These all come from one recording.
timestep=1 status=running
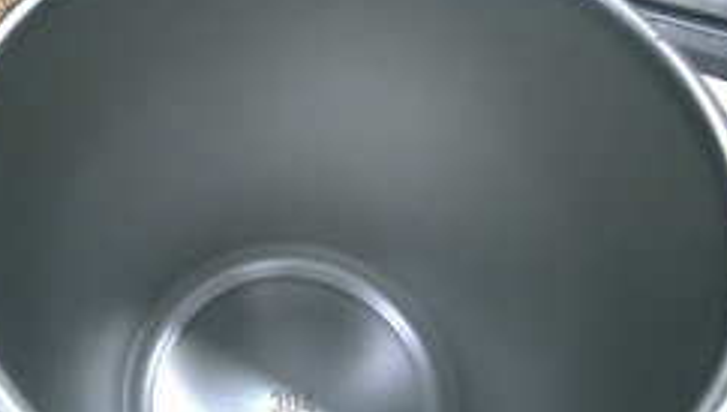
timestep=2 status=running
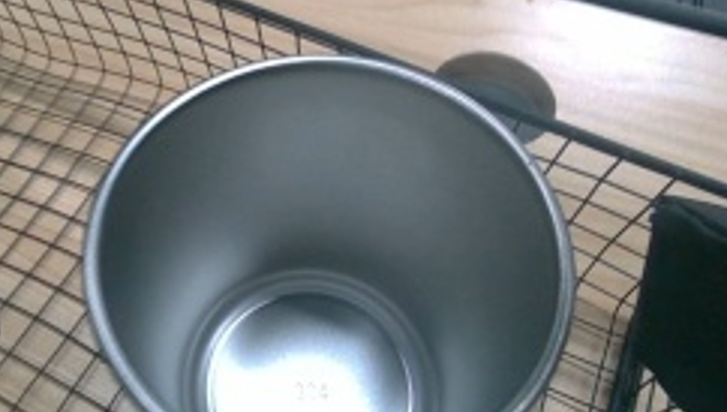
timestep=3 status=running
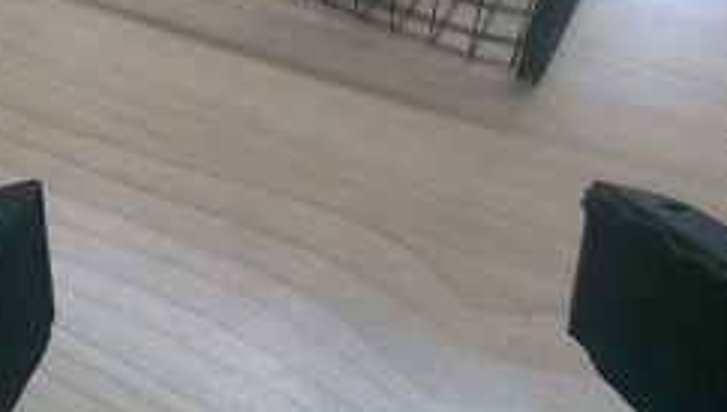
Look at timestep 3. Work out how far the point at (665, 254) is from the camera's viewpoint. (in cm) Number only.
9
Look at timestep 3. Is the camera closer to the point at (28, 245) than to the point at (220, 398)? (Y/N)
Y
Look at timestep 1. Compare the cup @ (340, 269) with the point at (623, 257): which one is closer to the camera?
point at (623, 257)
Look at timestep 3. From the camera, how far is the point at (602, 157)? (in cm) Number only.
19
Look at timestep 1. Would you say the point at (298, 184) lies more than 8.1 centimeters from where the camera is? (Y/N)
Y
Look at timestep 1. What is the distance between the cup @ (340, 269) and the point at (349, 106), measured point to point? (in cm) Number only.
3
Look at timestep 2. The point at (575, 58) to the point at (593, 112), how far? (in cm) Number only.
3
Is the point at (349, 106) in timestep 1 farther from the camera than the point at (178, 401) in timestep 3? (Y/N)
N
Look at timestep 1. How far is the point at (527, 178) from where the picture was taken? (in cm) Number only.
10
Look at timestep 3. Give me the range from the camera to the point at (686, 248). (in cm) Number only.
8
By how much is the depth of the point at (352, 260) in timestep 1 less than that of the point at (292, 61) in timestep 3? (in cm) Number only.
9
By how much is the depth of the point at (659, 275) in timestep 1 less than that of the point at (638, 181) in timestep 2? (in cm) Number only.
18
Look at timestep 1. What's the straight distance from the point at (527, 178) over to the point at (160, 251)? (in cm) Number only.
6
